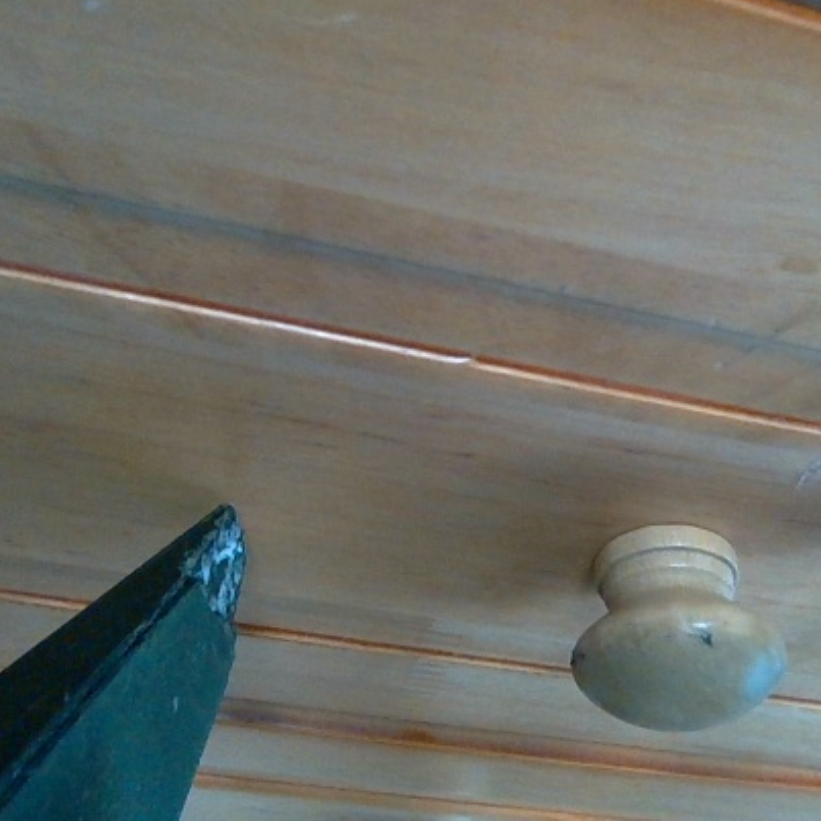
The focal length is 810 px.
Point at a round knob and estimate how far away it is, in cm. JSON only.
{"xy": [675, 634], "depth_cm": 9.0}
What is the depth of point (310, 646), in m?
0.132
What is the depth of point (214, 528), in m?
0.093
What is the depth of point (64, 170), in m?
0.068
